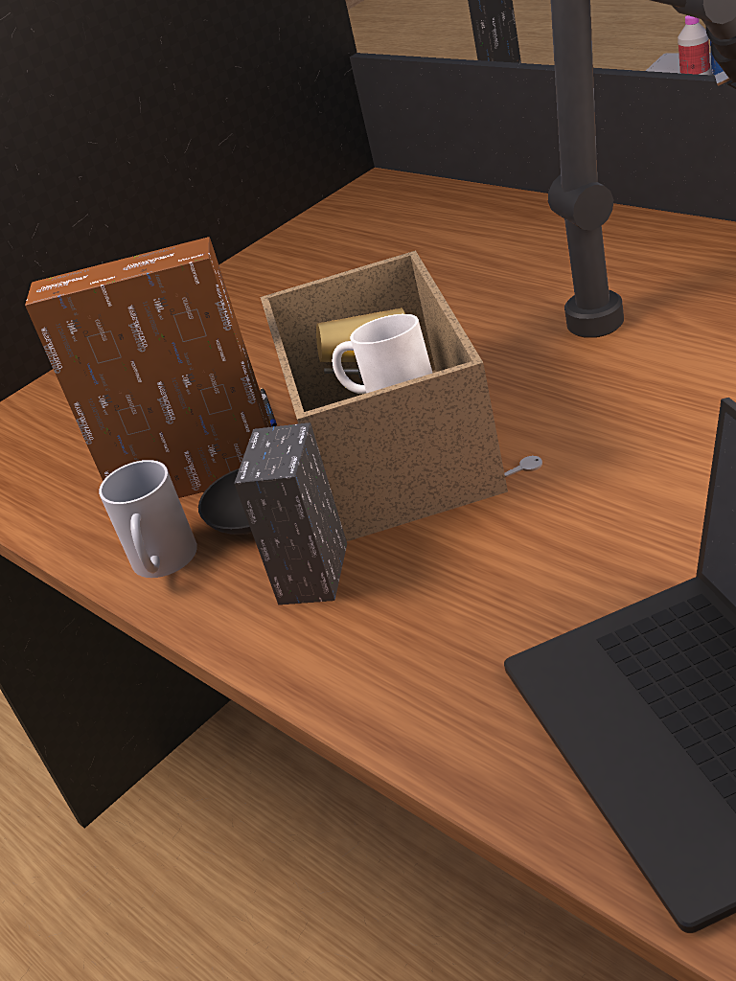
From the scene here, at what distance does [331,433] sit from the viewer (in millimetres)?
1228

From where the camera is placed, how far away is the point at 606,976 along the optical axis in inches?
66.48

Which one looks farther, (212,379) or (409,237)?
(409,237)

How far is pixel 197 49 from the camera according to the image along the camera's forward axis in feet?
5.996

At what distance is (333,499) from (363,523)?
0.055 m

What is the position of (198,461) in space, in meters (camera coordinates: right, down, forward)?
(-0.203, -0.035, 1.422)

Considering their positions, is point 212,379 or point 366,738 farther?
point 212,379

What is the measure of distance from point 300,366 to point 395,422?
0.307m

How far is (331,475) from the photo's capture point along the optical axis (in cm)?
125.7

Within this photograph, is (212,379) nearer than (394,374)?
No

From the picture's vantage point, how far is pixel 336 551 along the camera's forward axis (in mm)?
1260

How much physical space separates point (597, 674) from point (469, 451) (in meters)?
0.315

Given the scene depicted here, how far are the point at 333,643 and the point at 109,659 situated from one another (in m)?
0.972

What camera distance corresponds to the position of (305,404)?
1540mm

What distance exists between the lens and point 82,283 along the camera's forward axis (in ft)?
4.247

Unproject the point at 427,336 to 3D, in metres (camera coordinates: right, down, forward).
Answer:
(0.077, -0.198, 1.521)

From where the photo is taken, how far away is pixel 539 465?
1.338 metres
